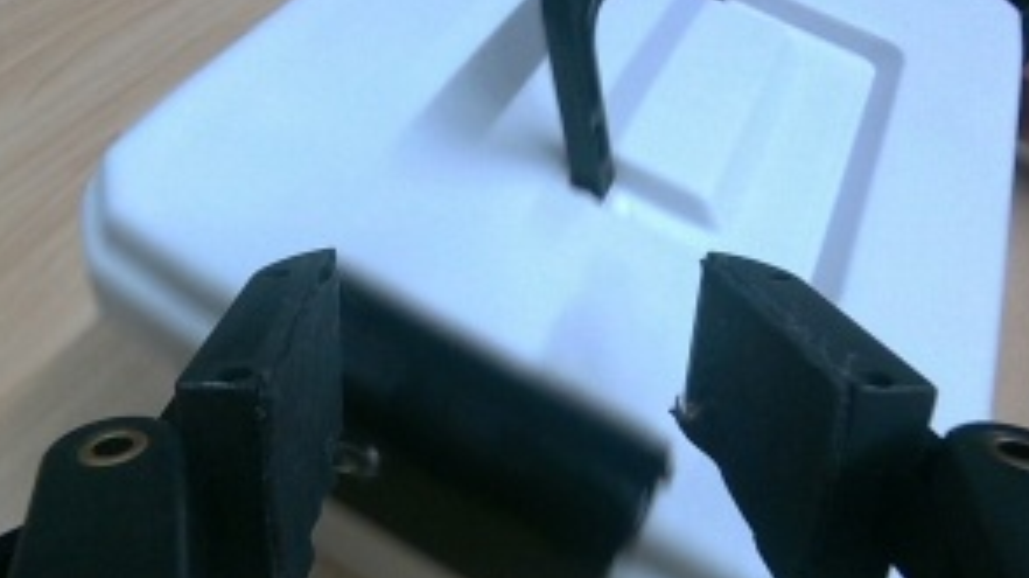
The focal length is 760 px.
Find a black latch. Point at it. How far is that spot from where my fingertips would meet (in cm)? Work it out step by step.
Where the fingertips would meet: pixel (517, 331), depth ≈ 11.2 cm
Black latch: pixel (477, 481), depth ≈ 12.8 cm
Ahead = object depth − fingertip depth = 12.8 − 11.2 = 1.6 cm
Right of the fingertips ≈ -0.5 cm
Down from the fingertips ≈ 2.6 cm
Total distance = √(ahead² + right² + down²) = √(1.6² + (-0.5)² + 2.6²) = 3.1 cm
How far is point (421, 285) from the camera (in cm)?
14.8
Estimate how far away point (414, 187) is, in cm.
16.1
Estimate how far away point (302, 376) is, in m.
0.084
